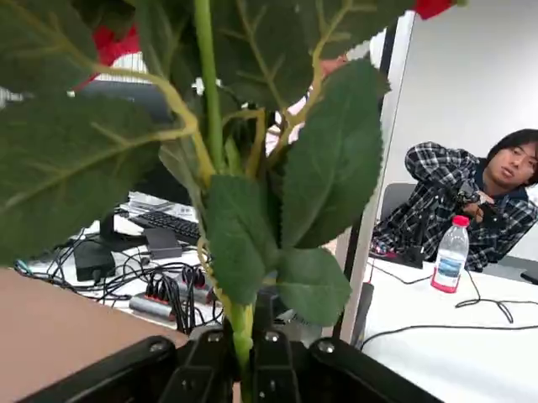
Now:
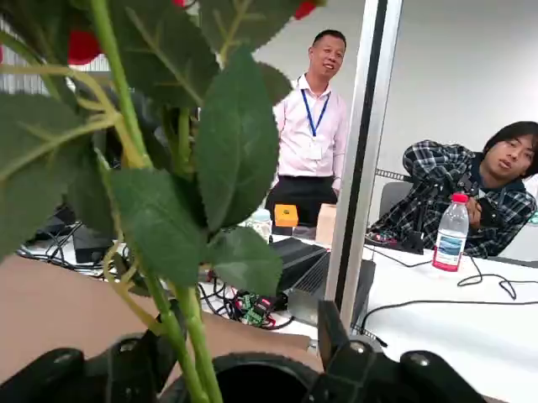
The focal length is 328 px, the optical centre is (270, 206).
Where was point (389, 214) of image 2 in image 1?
[391, 217]
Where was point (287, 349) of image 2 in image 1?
hidden
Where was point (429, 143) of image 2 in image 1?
[432, 145]
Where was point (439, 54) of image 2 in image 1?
[446, 51]
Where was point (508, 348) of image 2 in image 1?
[503, 383]
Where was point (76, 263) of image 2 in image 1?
[77, 282]
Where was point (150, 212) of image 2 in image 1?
moved
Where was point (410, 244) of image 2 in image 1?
[410, 258]
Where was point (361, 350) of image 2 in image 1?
on the gripper
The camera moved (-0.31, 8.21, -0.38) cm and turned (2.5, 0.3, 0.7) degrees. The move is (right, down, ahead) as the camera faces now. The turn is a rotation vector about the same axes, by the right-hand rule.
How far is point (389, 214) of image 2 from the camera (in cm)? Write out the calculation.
Same point in image 1: (391, 217)
Lens distortion: small
Corrected for the turn = (391, 217) rotated by (-2.5, -0.3, -0.7) degrees = (390, 230)
Shift in y = 230 - 214 = 16 px
Pixels from centre = 230 - 206 = 24 px
Depth = (focal length * move down - pixels from centre * move ahead) / shift = (328 * 8.21 - 24 * (-0.38)) / 16 = (2692.88 - (-9.12)) / 16 = 2702 / 16 = 168.9 cm
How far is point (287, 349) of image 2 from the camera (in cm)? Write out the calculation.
Same point in image 1: hidden, so can't triangulate
Depth by eye: about 48.6 cm
